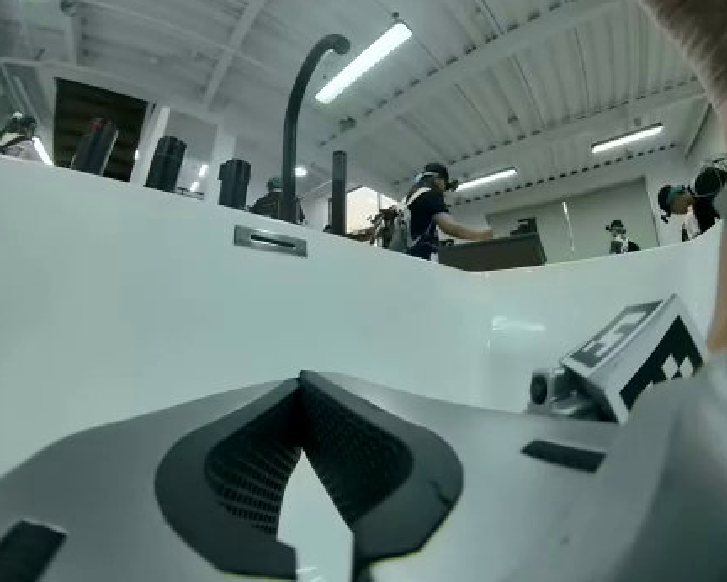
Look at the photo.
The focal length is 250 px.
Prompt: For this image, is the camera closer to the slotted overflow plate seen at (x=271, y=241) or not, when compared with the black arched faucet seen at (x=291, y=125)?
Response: yes

